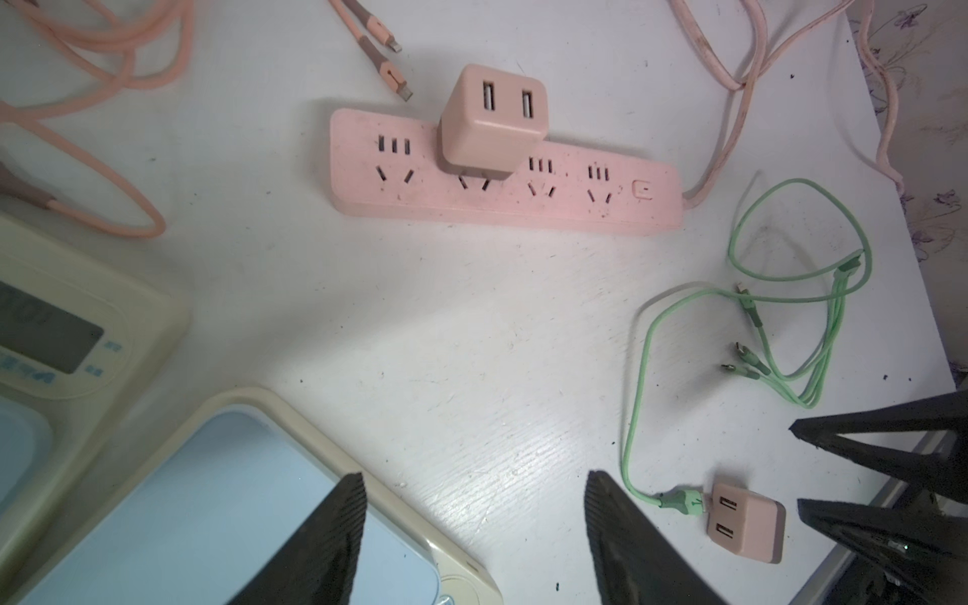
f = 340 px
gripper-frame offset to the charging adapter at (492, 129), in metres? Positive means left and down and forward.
[-0.006, -0.083, +0.098]

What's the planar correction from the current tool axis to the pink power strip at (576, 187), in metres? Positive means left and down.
[-0.061, -0.050]

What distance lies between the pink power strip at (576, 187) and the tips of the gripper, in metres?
0.172

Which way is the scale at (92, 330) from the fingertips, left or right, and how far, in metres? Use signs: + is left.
+0.149

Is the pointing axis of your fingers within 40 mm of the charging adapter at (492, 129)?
No.

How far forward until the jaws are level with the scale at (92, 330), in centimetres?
4.9

